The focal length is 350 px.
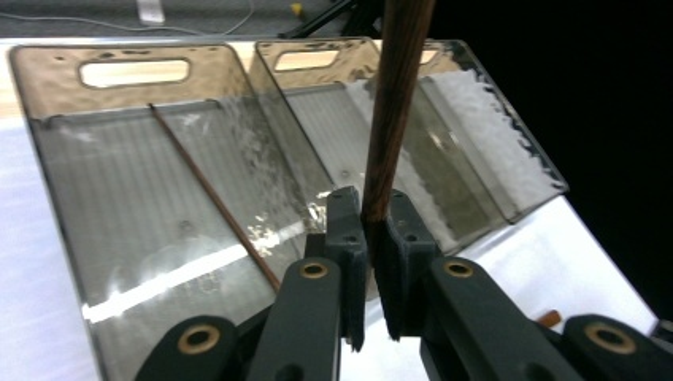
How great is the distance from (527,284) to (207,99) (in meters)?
0.449

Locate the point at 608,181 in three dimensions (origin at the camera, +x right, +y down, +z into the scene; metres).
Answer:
(0.741, -0.025, 0.929)

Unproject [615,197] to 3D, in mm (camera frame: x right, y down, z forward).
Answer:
(758, 19, 929)

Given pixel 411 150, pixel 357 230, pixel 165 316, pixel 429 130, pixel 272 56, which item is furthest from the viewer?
pixel 411 150

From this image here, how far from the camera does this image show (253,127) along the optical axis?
0.311 meters

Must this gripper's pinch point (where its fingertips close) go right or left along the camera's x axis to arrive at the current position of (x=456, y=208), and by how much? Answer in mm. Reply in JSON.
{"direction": "right", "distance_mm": 121}

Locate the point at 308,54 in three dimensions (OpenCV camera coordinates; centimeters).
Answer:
(-3.1, -15.1, 38.1)

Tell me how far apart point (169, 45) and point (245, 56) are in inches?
2.95

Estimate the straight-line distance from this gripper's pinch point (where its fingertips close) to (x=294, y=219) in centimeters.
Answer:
18.4

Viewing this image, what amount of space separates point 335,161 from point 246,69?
0.136 meters

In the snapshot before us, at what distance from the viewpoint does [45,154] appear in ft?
0.889

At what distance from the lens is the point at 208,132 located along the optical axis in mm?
343

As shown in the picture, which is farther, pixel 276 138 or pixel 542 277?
pixel 542 277

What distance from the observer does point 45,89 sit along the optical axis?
0.264 meters

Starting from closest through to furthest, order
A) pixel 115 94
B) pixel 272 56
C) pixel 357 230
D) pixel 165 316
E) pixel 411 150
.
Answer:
1. pixel 357 230
2. pixel 165 316
3. pixel 115 94
4. pixel 272 56
5. pixel 411 150

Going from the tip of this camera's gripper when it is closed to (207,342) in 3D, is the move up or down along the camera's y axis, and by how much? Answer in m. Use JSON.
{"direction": "down", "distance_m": 0.017}

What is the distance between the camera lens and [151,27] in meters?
1.180

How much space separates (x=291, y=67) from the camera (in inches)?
15.33

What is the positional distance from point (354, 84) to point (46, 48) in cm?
31.3

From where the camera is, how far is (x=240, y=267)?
0.296 metres

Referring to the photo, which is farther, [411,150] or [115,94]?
[411,150]

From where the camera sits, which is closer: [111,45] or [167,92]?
[111,45]

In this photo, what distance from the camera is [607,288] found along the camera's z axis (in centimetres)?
51.3

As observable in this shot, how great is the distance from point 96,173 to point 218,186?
9.7 centimetres

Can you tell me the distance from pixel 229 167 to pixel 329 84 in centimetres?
18.9

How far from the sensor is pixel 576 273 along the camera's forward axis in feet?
1.631

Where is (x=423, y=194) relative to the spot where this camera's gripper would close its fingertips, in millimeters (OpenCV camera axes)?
(93, -3, 295)
